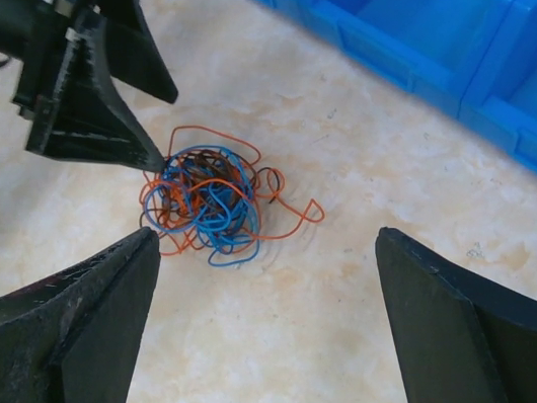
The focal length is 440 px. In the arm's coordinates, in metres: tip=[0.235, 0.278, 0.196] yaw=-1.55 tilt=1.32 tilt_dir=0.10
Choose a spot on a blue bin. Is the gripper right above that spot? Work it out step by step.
Blue bin: pixel (535, 24)
Spot straight below the gripper: (341, 309)
Error right in the image ≈ 0.135 m
Error up in the image ≈ 0.143 m
Image right, in the arm's axes = (cos(yaw), sin(yaw)) = (cos(-1.55), sin(-1.55)) = (0.021, -1.000)
Image up, in the arm's axes = (-sin(yaw), cos(yaw)) = (1.000, 0.021)
Move = error right · image right + error up · image up = 0.135 · (0.021, -1.000) + 0.143 · (1.000, 0.021) = (0.146, -0.132) m
New position = tip + move = (0.235, 0.278) + (0.146, -0.132) = (0.381, 0.146) m
Distance to move = √(0.146² + (-0.132)²) = 0.197 m
Lined up (within 0.02 m)? 0.197 ≥ 0.02, so no
